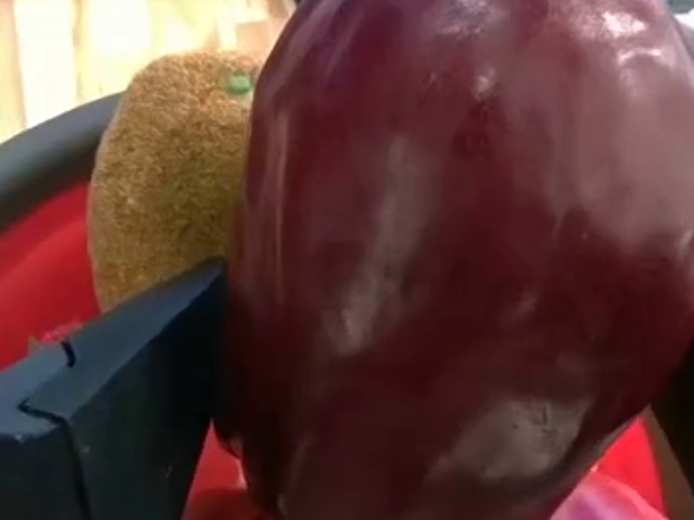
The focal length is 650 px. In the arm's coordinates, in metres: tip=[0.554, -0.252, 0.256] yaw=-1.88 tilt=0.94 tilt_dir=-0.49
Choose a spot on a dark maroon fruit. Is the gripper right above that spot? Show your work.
Dark maroon fruit: pixel (483, 204)
Where the gripper would land: (442, 290)
Offset right in the image ≈ -0.010 m, ignoring height (the point only appears right of the landing spot because of the viewpoint)
Offset up in the image ≈ -0.008 m, ignoring height (the point only appears above the landing spot because of the viewpoint)
Image right, in the arm's axes = (cos(yaw), sin(yaw)) = (cos(-1.88), sin(-1.88)) = (-0.304, -0.953)
Image up, in the arm's axes = (-sin(yaw), cos(yaw)) = (0.953, -0.304)
Move = offset right * image right + offset up * image up = -0.010 * (-0.304, -0.953) + (-0.008) * (0.953, -0.304) = (-0.005, 0.012) m
Target = tip + move = (0.554, -0.252) + (-0.005, 0.012) = (0.549, -0.240) m
Distance to move = sqrt((-0.005)^2 + 0.012^2) = 0.013 m
Lined up (within 0.02 m)? 0.013 < 0.02, so yes
